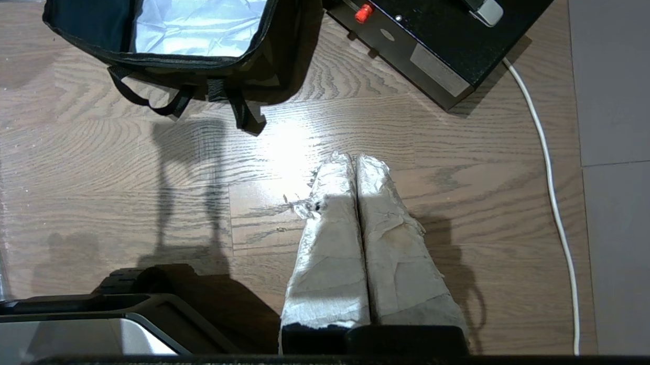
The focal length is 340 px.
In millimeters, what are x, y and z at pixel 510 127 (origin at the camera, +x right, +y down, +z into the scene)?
(317, -94, 576)

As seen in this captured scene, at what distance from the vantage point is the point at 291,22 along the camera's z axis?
0.54 m

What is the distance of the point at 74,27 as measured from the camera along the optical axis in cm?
47.7

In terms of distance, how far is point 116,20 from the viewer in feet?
1.86

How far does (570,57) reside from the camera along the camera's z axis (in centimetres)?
57.5

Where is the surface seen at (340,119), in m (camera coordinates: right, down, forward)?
(0.027, -0.110, 0.595)

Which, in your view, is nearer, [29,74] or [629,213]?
[629,213]

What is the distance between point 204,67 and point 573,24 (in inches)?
23.94

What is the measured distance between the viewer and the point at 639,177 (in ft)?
1.53

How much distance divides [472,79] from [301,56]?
30.0 cm

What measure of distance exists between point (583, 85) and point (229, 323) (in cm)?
73.0

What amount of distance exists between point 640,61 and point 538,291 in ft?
1.23

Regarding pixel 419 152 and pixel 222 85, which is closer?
pixel 222 85

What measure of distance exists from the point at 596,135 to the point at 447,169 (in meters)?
0.24

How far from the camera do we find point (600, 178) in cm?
53.3

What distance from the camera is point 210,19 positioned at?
60.1cm

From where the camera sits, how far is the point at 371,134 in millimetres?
591

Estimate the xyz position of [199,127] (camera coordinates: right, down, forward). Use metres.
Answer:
(-0.228, -0.099, 0.607)

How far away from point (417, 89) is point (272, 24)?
0.908 ft

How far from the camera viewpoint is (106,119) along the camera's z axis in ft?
2.02

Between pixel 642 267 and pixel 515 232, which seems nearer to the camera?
pixel 642 267
